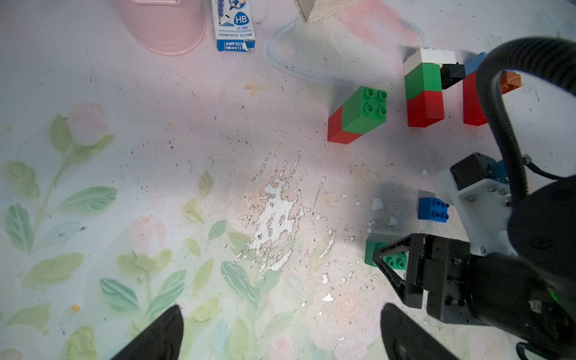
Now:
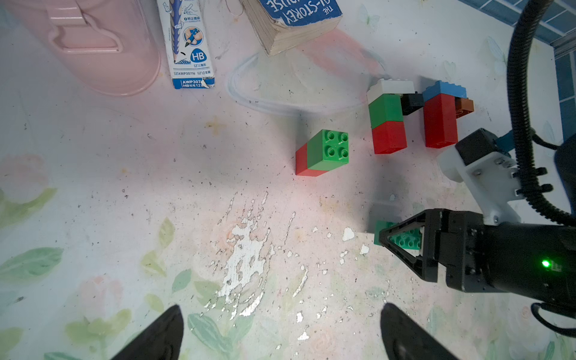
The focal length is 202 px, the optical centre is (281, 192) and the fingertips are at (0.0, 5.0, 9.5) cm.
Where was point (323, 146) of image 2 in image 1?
[361, 102]
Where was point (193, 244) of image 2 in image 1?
[228, 197]
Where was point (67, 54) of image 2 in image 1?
[135, 4]
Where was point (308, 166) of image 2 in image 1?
[342, 126]
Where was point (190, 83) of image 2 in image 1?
[232, 45]
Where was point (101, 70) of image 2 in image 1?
[159, 24]
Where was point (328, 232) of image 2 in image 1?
[356, 200]
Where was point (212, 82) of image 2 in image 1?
[252, 46]
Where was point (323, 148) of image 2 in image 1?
[361, 104]
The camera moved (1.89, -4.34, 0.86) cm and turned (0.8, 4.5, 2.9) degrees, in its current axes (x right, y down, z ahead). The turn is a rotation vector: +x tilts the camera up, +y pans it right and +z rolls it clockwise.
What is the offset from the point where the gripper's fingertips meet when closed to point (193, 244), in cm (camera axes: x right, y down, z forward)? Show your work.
Same point in image 1: (228, 197)
Lens distortion: small, but non-square pixels can throw off triangulation
Depth ≈ 23.6 cm
Right of the camera ≈ -10.3 cm
Down from the camera ≈ 5.7 cm
Offset = (right, down, depth) − fingertips = (-10.3, 5.7, 23.6) − (0.0, 5.0, 9.5) = (-10.3, 0.7, 14.1) cm
Would closing now pinch that exact spot? no
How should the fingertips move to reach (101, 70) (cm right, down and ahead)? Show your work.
Same point in image 1: (159, 24)
Lens distortion: small, but non-square pixels can throw off triangulation
Depth ≈ 18.8 cm
Right of the camera ≈ -16.7 cm
Down from the camera ≈ -10.7 cm
Offset = (right, down, depth) − fingertips = (-16.7, -10.7, 18.8) − (0.0, 5.0, 9.5) = (-16.7, -15.7, 9.3) cm
Would closing now pinch that exact spot? no
